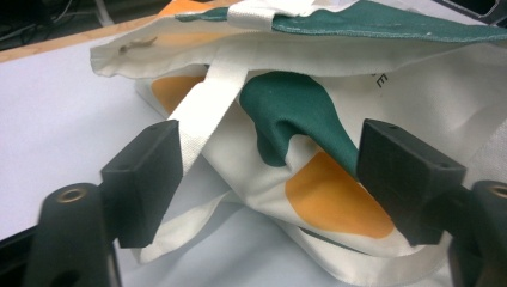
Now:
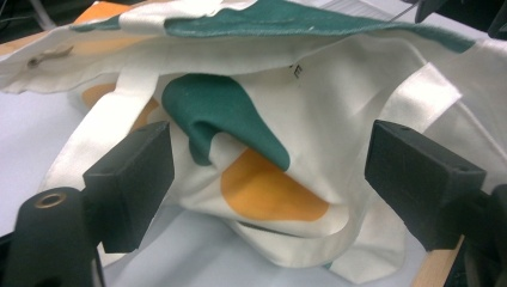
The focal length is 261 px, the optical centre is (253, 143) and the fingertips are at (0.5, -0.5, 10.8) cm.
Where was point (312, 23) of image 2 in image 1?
[426, 29]
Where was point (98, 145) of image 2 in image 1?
[189, 137]
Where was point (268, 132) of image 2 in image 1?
[348, 139]
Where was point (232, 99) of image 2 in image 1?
[316, 102]
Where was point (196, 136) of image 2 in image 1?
[276, 136]
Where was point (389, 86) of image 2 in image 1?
[498, 104]
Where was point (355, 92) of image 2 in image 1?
[454, 107]
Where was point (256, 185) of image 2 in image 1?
[322, 193]
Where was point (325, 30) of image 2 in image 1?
[445, 36]
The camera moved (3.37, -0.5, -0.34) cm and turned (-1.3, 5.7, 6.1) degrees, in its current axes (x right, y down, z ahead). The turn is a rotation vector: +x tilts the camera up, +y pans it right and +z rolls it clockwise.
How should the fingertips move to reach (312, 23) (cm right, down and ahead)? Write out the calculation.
Same point in image 1: (426, 29)
Lens distortion: small
Without the rotation = (426, 29) rotated by (1.3, -5.7, -6.1) degrees = (380, 13)
Disparity in x = 380 - 312 = 68 px
Pixels from centre = 380 - 253 = 127 px
Depth = (focal length × move right - pixels from centre × move ahead) / disparity = (261 × 3.37 - 127 × (-0.34)) / 68 = (879.57 - (-43.18)) / 68 = 922.75 / 68 = 13.6 cm
Right of the camera = (x - centre x) × depth / focal length = (312 - 253) × 13.6 / 261 = 3.1 cm
Down from the camera = (y - centre y) × depth / focal length = (23 - 143) × 13.6 / 261 = -6.3 cm
From the fingertips = (right, down, depth) - fingertips = (3.1, -6.3, 13.6) - (0.5, -0.5, 10.8) = (2.6, -5.8, 2.8) cm
Would the fingertips close on that exact spot? no
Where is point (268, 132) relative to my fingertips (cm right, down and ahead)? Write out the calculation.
Same point in image 1: (348, 139)
Lens distortion: small
Without the rotation = (348, 139) rotated by (1.3, -5.7, -6.1) degrees = (318, 125)
Disparity in x = 318 - 268 = 50 px
Pixels from centre = 318 - 253 = 65 px
Depth = (focal length × move right - pixels from centre × move ahead) / disparity = (261 × 3.37 - 65 × (-0.34)) / 50 = (879.57 - (-22.1)) / 50 = 901.67 / 50 = 18.0 cm
Right of the camera = (x - centre x) × depth / focal length = (268 - 253) × 18.0 / 261 = 1.0 cm
Down from the camera = (y - centre y) × depth / focal length = (132 - 143) × 18.0 / 261 = -0.8 cm
From the fingertips = (right, down, depth) - fingertips = (1.0, -0.8, 18.0) - (0.5, -0.5, 10.8) = (0.5, -0.3, 7.2) cm
Would the fingertips close on that exact spot? no
